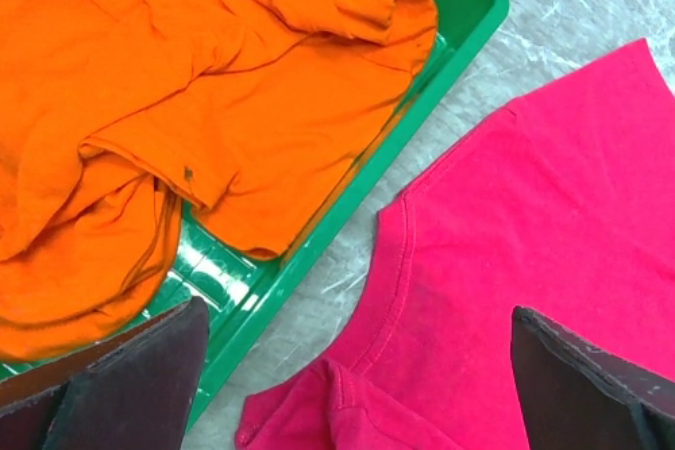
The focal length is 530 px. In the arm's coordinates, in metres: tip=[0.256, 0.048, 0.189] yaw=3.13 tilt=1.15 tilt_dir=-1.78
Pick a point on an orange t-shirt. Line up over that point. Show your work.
Orange t-shirt: pixel (153, 103)
Where the gripper would land: (250, 344)
Offset right in the picture ≈ -0.064 m
Offset up in the picture ≈ 0.117 m
Picture right, in the arm's axes = (cos(yaw), sin(yaw)) = (cos(3.13), sin(3.13)) = (-1.000, 0.012)
Picture up, in the arm's axes = (-sin(yaw), cos(yaw)) = (-0.012, -1.000)
Move = offset right × picture right + offset up × picture up = -0.064 × (-1.000, 0.012) + 0.117 × (-0.012, -1.000) = (0.063, -0.118) m
New position = tip + move = (0.256, 0.048) + (0.063, -0.118) = (0.319, -0.070) m
Distance to move = √(0.063² + (-0.118)²) = 0.134 m
Lined up already (within 0.02 m)? 0.134 ≥ 0.02, so no
